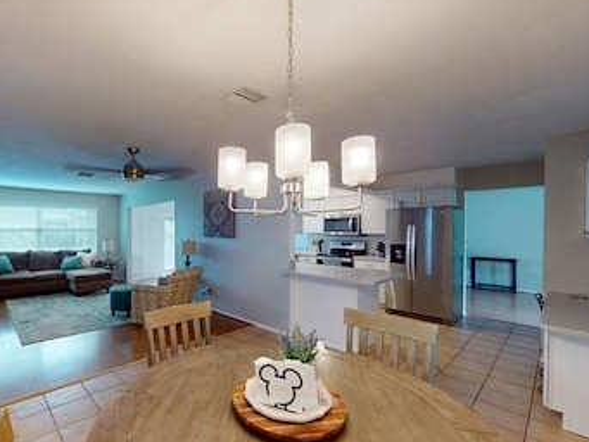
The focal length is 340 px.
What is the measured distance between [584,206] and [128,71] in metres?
3.91

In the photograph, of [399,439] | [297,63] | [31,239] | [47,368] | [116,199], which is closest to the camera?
[399,439]

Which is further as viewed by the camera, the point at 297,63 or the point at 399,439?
the point at 297,63

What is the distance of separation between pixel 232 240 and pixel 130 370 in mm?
2451

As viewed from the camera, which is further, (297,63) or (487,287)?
(487,287)

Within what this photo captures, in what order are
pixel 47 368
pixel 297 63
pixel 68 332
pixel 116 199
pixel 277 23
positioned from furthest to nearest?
1. pixel 116 199
2. pixel 68 332
3. pixel 47 368
4. pixel 297 63
5. pixel 277 23

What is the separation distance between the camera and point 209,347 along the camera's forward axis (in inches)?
72.8

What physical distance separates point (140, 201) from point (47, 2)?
610 centimetres

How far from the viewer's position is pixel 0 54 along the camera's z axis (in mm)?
1441

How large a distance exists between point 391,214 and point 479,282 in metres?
3.39

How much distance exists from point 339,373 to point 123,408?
37.3 inches

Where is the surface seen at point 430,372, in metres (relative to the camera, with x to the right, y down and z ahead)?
(0.58, 0.71, 1.74)

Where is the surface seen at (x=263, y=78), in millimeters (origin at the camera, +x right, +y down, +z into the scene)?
(-229, -833, 2017)

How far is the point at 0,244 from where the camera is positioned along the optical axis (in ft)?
19.1

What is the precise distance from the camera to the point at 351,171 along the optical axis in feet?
4.85

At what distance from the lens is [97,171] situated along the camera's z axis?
173 inches

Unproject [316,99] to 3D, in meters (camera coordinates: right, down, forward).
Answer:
(0.09, -0.82, 2.41)

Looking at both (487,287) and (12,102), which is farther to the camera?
(487,287)

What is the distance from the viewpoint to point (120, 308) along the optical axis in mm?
4420

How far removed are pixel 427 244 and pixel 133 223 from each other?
5.94 metres

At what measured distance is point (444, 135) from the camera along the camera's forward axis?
354 centimetres

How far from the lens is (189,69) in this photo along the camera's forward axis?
6.00 feet

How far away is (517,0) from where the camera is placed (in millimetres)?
1596
